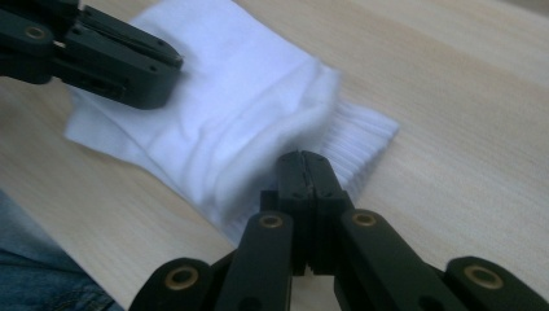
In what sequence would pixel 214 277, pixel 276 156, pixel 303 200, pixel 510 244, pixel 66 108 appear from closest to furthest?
pixel 214 277, pixel 303 200, pixel 276 156, pixel 510 244, pixel 66 108

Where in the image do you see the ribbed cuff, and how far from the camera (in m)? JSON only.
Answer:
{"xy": [363, 139], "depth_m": 0.115}

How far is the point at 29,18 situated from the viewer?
108mm

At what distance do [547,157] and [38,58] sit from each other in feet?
0.683

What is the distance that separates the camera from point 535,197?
0.120 meters

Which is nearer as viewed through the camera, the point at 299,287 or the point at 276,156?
the point at 276,156

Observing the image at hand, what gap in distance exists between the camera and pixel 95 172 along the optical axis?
155mm

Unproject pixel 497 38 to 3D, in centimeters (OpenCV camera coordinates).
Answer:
(10.8, -5.7, 13.5)

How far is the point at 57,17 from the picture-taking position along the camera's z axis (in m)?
0.112

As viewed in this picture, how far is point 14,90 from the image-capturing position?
175 mm

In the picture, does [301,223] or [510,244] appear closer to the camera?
[301,223]

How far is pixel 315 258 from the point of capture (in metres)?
0.076

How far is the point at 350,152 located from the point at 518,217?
0.080 m

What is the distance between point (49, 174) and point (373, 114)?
0.180m

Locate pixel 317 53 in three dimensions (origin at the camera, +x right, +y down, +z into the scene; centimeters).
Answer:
(2.3, -5.4, 14.8)

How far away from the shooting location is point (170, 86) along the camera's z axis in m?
0.112

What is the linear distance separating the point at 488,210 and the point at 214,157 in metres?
0.119

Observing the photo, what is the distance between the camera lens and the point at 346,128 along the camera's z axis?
0.119 meters
